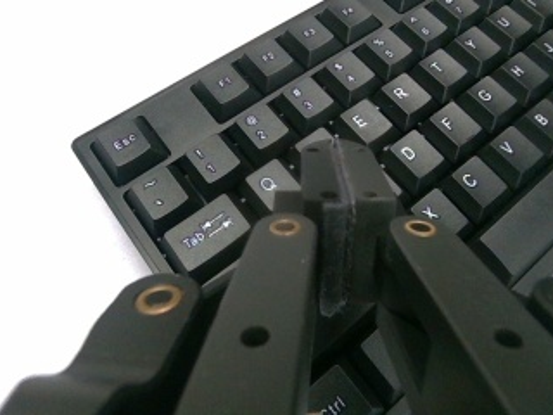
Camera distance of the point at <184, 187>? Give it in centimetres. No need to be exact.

12 cm from the camera.

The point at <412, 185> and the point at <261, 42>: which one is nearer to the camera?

The point at <412, 185> is closer to the camera.

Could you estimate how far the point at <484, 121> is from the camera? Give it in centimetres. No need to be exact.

Looks like 12 cm.

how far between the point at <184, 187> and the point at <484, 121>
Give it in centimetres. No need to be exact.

Looks like 10 cm.

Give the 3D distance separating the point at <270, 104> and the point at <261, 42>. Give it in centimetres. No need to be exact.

Around 3 cm.

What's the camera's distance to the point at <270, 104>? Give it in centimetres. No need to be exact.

I'd say 13 cm.

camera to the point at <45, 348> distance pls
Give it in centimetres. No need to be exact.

Approximately 12 cm.

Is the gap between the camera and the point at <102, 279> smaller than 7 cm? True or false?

false

